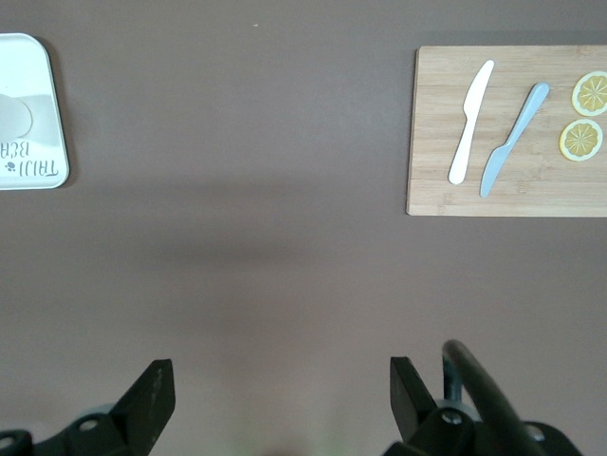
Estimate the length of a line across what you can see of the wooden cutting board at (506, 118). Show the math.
Real size ≈ 23.7 cm
Edge pixels: (506, 47), (506, 215)
Size in the image = 215 − 47 = 168 px
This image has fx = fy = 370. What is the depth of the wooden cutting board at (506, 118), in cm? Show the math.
Distance = focal length × real size / size in the image = 370 × 23.7 / 168 = 52.2 cm
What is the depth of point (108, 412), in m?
0.113
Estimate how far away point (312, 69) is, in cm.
52.5
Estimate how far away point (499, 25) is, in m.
0.505
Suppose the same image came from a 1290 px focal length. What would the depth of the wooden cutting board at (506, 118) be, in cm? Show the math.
Distance = focal length × real size / size in the image = 1290 × 23.7 / 168 = 182.0 cm
